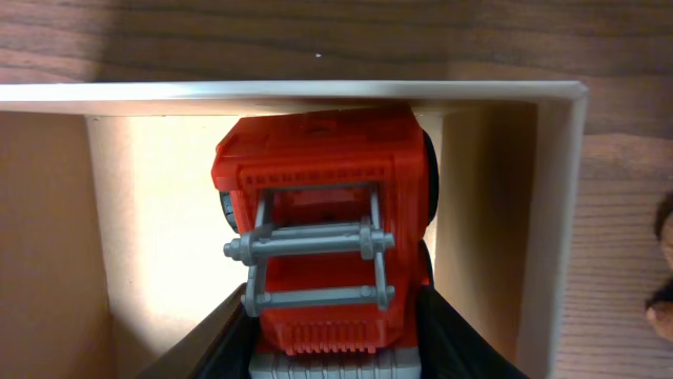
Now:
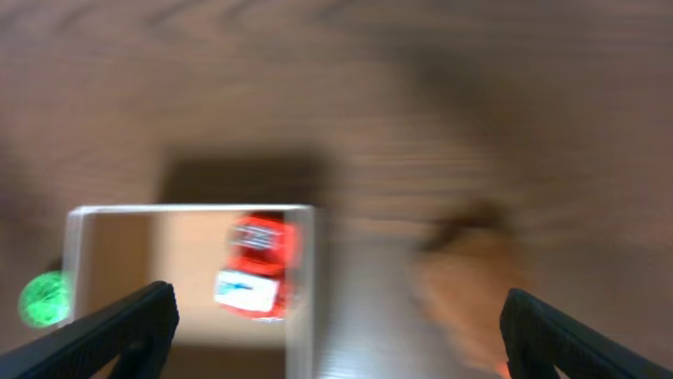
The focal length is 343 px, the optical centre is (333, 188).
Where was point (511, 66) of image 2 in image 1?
out of view
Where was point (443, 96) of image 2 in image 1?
out of view
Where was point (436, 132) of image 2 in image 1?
out of view
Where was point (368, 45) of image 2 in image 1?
out of view
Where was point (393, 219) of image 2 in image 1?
[612, 135]
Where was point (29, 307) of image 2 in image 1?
out of view
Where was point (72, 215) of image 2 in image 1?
out of view
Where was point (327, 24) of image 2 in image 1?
out of view
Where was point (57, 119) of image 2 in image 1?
out of view
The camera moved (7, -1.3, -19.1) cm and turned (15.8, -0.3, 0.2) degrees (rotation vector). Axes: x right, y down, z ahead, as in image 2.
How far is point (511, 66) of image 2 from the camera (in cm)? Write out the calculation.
Same point in image 1: out of view, so can't triangulate
Estimated depth ≈ 35.5 cm
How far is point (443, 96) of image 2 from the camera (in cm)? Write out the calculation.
Same point in image 1: out of view, so can't triangulate
Estimated depth ≈ 35.8 cm
